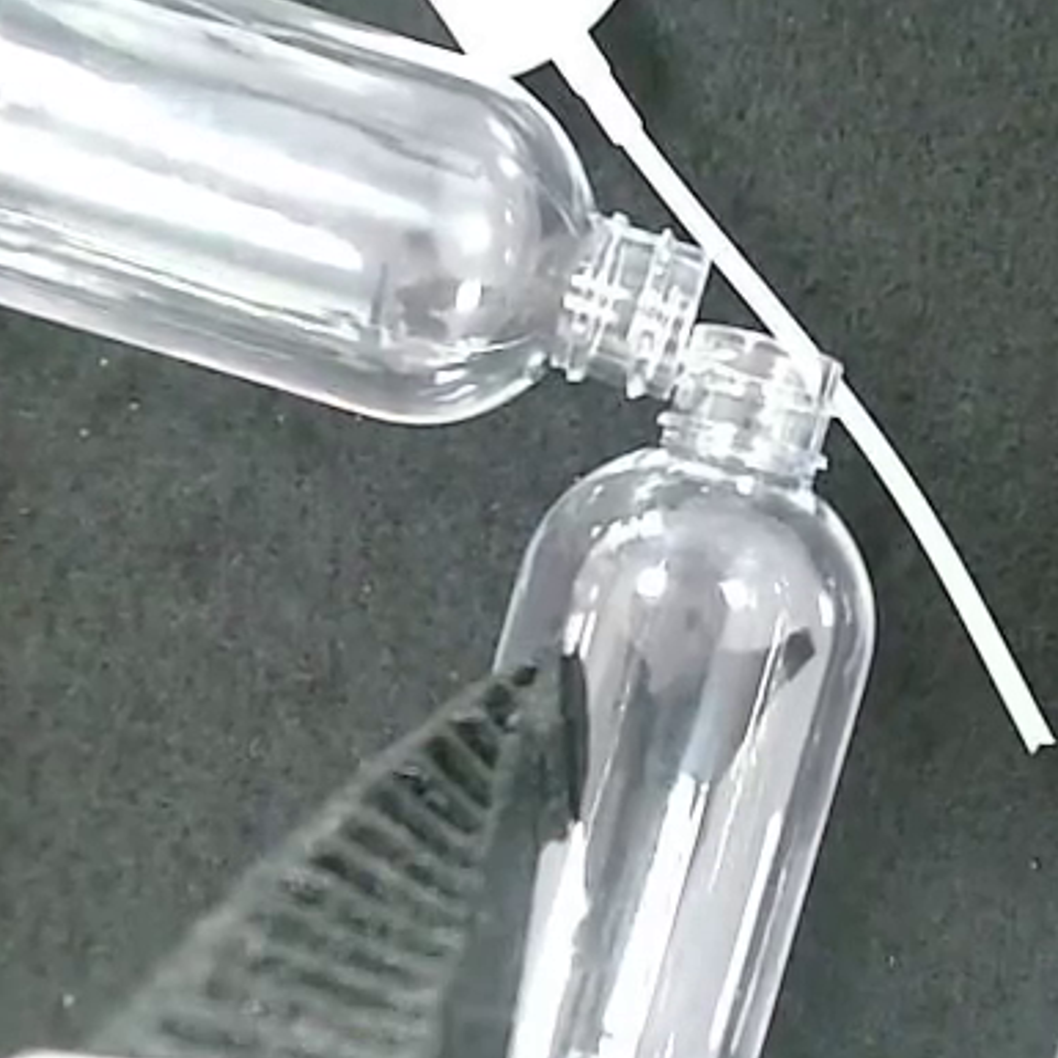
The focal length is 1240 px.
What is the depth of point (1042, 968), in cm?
17.2
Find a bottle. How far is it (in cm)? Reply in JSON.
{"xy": [127, 147], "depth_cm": 13.3}
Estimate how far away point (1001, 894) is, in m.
0.172
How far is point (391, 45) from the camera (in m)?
0.143
